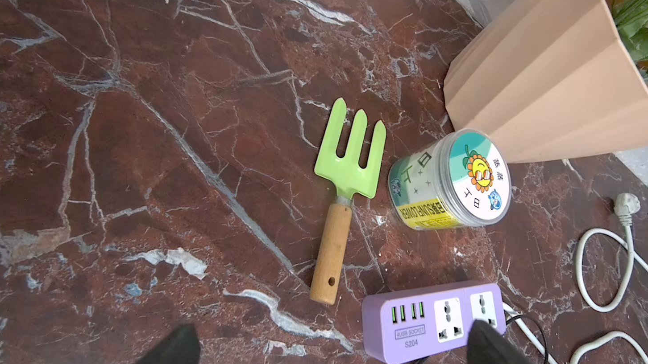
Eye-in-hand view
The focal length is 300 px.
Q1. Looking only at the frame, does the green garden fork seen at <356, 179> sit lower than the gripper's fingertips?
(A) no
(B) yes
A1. A

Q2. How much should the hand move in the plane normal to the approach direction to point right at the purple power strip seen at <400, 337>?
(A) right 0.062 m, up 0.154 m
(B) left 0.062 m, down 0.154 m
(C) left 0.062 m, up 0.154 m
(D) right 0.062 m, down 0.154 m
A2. D

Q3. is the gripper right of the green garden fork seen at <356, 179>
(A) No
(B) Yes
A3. A

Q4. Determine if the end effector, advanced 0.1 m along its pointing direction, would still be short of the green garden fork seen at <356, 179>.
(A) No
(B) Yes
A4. B

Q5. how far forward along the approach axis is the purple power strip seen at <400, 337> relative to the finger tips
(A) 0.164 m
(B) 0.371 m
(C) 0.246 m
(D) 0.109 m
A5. D

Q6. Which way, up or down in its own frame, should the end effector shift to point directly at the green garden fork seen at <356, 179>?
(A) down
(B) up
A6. A

